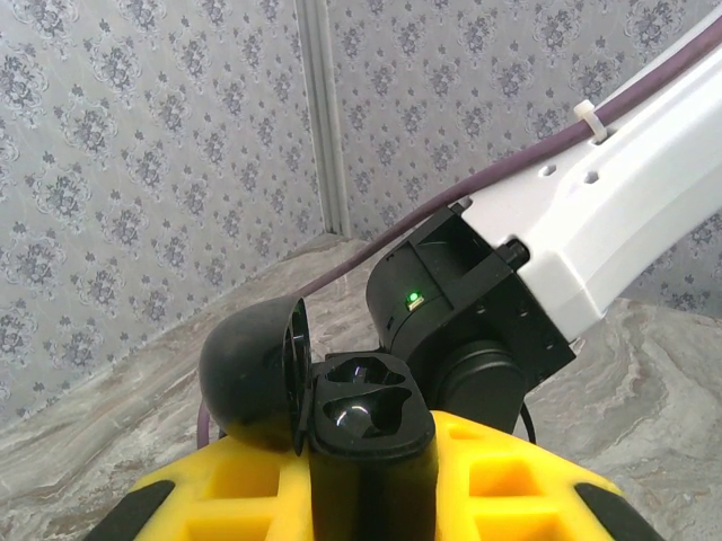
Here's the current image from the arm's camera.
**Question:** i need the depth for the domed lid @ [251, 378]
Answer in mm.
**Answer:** About 63 mm

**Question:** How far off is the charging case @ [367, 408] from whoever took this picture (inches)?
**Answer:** About 3 in

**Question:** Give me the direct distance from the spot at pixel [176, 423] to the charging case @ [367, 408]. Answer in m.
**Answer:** About 0.51 m

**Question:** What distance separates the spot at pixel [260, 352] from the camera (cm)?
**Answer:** About 6 cm

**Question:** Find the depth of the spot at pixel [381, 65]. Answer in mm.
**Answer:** About 777 mm

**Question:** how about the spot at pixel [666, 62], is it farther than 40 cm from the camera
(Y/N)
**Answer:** N

